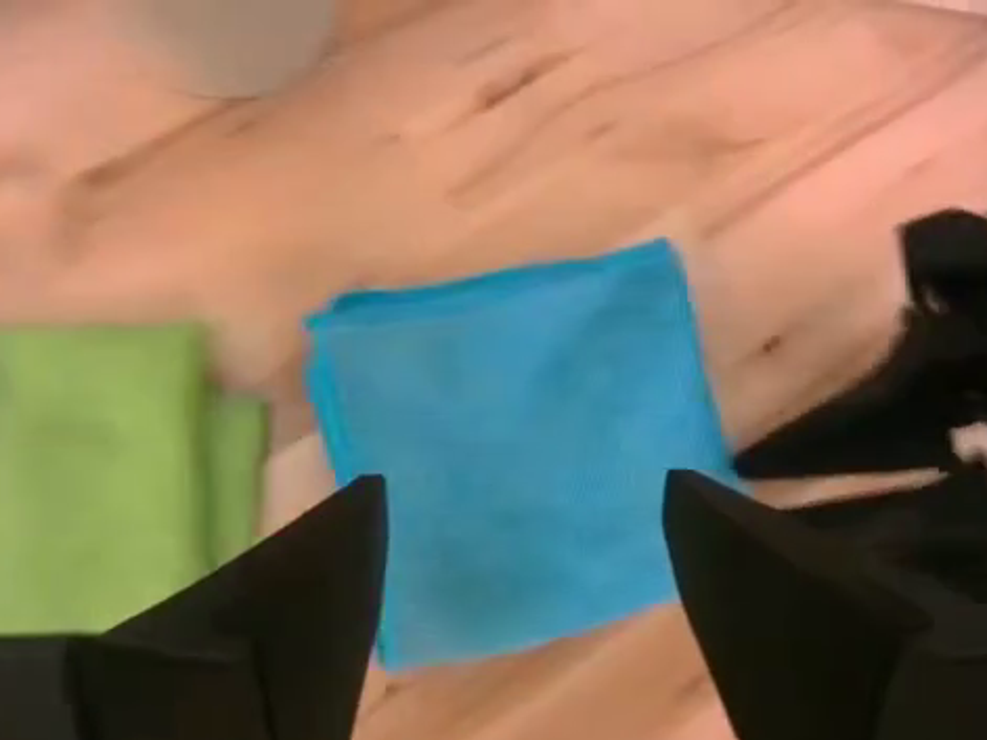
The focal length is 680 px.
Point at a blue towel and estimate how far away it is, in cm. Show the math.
Pixel: (510, 384)
Endpoints: (482, 277), (573, 633)
Span in pixels = sqrt((573 - 482)**2 + (633 - 277)**2) = 367 px
True span ~ 13.9 cm
Distance = focal length * true span / span in pixels = 680 * 13.9 / 367 = 25.8 cm
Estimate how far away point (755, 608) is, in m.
0.076
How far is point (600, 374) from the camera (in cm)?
26.1
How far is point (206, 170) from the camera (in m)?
0.269
